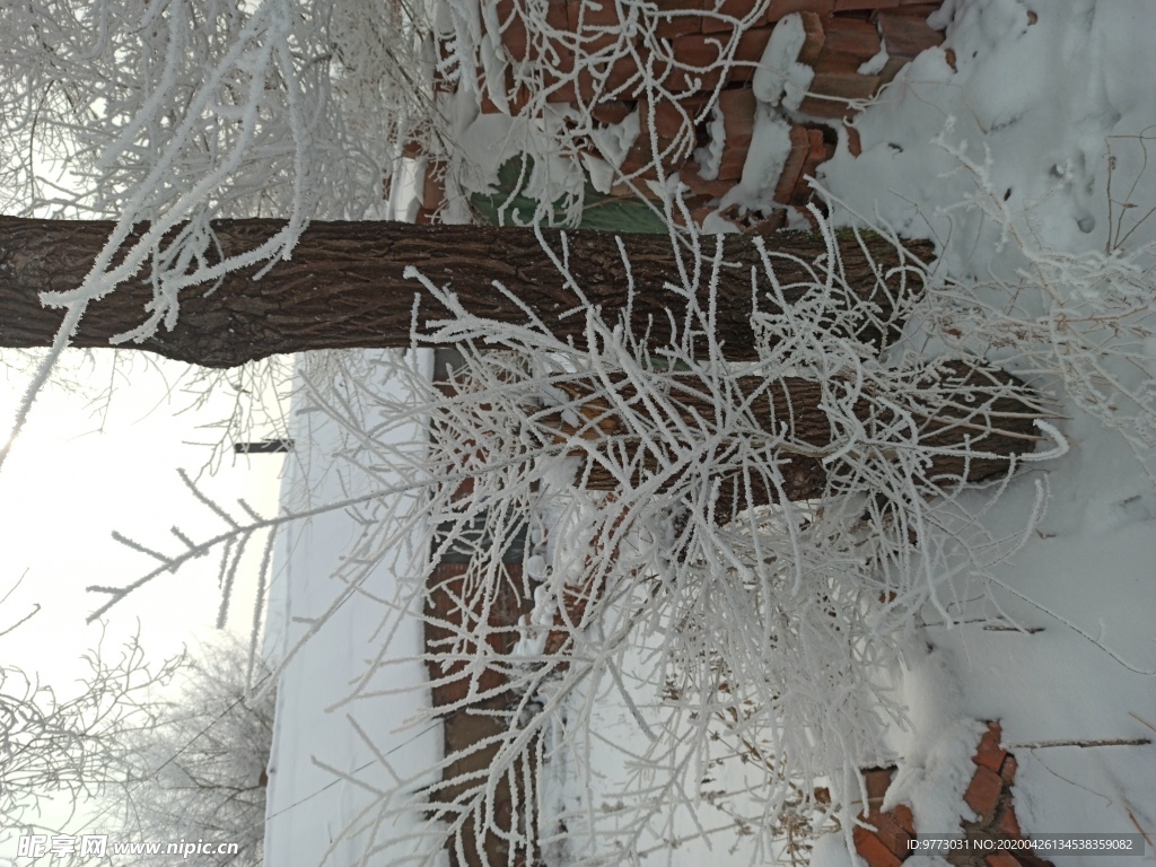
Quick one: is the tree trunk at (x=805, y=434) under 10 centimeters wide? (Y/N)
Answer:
N
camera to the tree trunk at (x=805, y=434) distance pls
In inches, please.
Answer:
76.3 inches
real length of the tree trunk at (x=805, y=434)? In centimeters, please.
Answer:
105.0 centimeters
